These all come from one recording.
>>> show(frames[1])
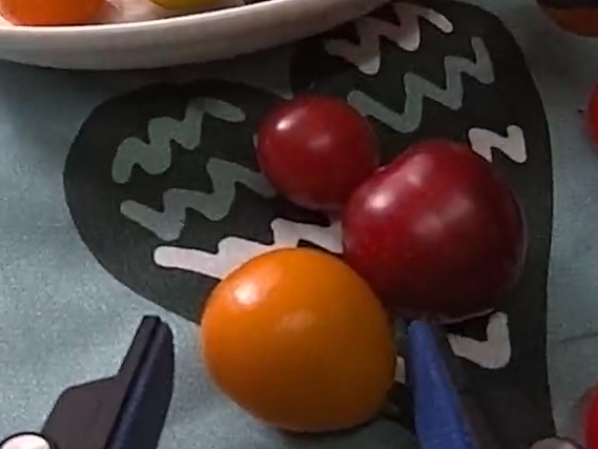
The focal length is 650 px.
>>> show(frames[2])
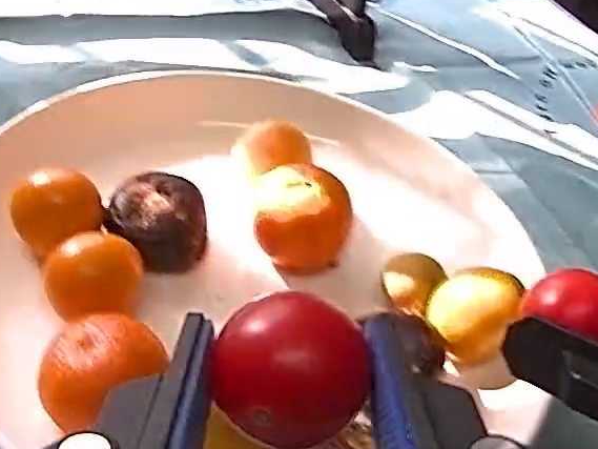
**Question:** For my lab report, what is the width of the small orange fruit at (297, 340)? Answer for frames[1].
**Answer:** 3.7 cm

